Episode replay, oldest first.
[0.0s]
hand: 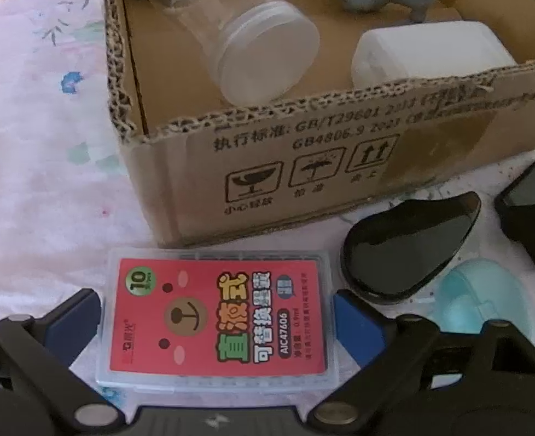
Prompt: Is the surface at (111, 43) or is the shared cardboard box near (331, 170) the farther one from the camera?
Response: shared cardboard box near (331, 170)

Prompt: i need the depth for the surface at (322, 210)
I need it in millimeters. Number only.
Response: 179

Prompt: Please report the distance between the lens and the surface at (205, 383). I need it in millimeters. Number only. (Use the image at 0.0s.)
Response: 129

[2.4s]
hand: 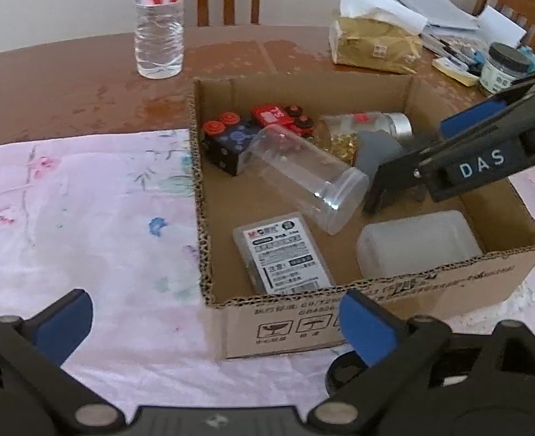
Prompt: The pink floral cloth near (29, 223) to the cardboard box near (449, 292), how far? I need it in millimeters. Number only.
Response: 338

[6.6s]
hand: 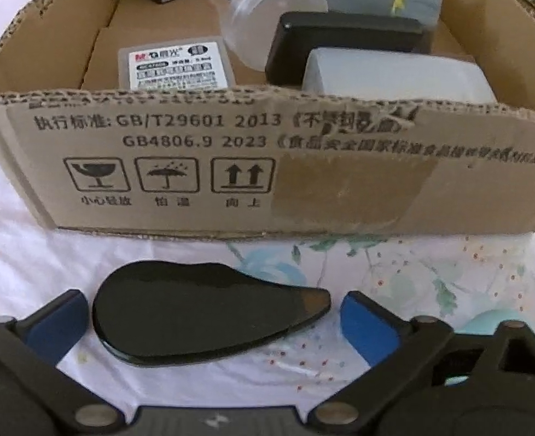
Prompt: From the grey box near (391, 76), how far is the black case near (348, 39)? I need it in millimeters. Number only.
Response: 25

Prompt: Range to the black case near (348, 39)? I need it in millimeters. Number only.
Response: 160

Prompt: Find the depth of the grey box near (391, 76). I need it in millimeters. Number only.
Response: 153

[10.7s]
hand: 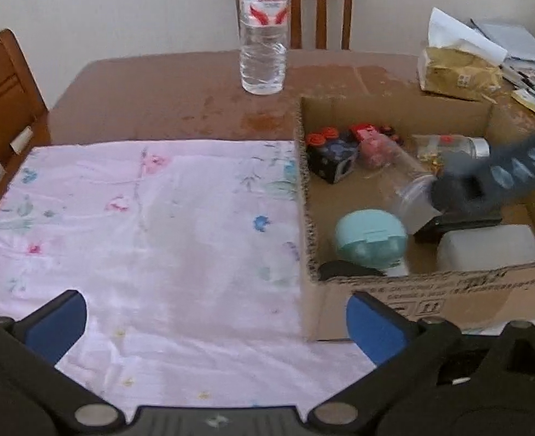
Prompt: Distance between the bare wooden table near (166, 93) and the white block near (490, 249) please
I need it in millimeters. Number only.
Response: 475

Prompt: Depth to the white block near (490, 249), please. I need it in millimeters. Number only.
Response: 285

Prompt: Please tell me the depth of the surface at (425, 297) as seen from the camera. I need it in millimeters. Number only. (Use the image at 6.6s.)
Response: 165

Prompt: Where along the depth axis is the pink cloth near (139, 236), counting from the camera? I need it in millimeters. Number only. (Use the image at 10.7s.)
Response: 359

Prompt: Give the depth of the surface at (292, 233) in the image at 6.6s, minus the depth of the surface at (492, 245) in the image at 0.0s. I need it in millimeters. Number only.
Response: -26

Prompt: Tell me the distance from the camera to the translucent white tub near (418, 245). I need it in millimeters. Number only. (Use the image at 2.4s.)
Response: 271

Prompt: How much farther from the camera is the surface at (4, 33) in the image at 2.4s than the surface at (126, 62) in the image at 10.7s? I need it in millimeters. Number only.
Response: 377

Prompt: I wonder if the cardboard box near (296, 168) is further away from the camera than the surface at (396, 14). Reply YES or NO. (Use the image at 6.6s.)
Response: NO.

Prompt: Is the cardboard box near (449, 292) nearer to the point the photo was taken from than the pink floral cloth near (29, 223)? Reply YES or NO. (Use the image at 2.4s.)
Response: YES.

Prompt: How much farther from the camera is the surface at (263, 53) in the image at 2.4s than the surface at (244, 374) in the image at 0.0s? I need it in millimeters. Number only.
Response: 433

